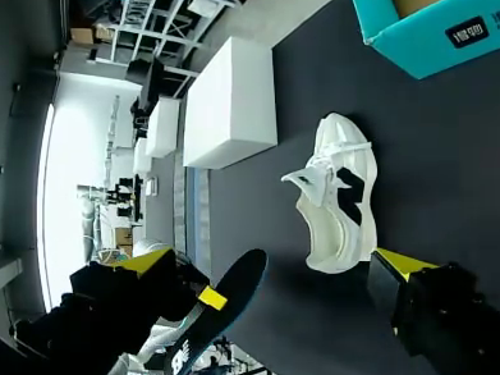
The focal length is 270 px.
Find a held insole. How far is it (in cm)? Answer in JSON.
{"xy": [214, 329], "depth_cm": 30.8}
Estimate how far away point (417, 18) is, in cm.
24.8
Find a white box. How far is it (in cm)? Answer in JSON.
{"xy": [230, 103], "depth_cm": 64.2}
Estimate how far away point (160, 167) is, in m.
1.931
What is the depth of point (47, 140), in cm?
338.1
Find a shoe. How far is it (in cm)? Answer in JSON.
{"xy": [338, 192], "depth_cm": 42.0}
